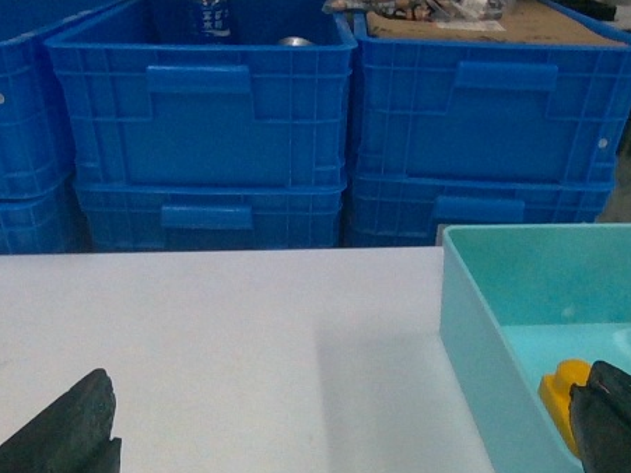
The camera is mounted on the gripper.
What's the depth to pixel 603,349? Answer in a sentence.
It's 48.0 cm away.
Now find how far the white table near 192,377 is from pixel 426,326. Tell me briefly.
roughly 20.6 cm
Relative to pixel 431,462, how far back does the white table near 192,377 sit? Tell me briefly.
Approximately 6.7 cm.
